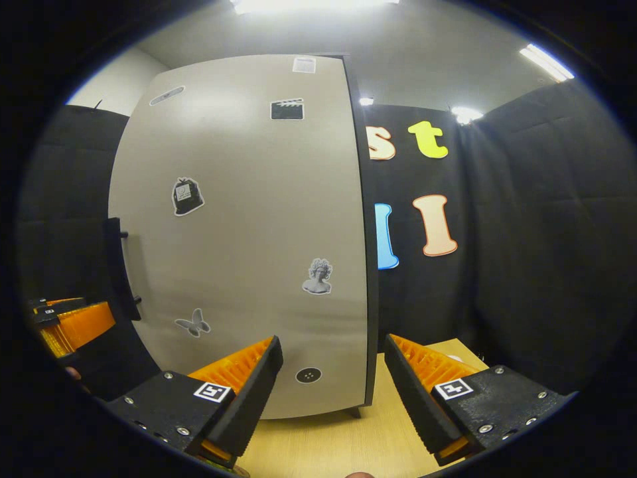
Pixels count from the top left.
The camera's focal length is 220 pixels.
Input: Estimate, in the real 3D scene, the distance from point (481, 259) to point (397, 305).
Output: Roughly 45.5cm.
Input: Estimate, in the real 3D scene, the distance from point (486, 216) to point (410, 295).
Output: Roughly 54.4cm.
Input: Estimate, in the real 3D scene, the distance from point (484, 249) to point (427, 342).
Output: Roughly 54.1cm.
